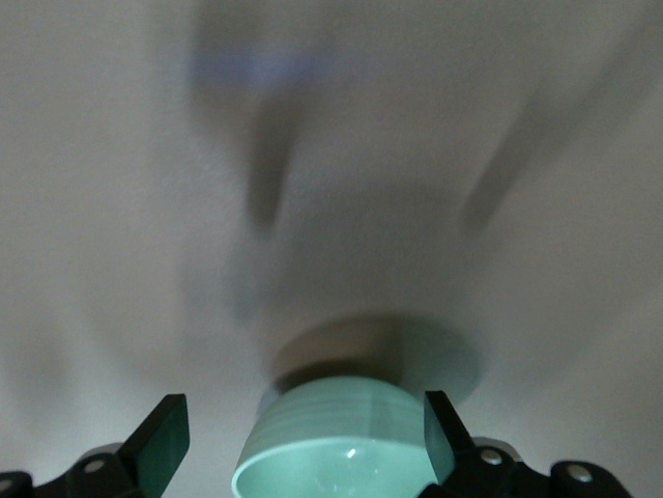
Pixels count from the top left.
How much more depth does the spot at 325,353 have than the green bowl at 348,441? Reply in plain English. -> The depth gap between the green bowl at 348,441 and the farther spot at 325,353 is 1.9 in.
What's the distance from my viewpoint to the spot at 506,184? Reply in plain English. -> From where the picture was taken, the spot at 506,184 is about 6.7 in away.
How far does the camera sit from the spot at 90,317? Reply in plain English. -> The spot at 90,317 lies at roughly 8.7 in from the camera.
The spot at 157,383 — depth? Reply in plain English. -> In this image, the depth of the spot at 157,383 is roughly 10.3 in.
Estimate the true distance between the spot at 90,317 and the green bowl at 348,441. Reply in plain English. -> Measured point to point, the spot at 90,317 and the green bowl at 348,441 are 6.1 in apart.
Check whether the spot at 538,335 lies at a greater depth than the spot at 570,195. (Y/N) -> Y
